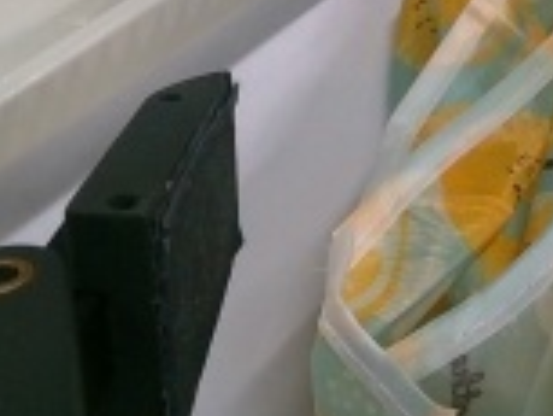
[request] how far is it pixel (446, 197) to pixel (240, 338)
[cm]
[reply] around 5.4 centimeters
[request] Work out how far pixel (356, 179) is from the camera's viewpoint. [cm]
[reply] around 20.0 centimeters
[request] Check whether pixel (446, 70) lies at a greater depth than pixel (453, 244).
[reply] yes
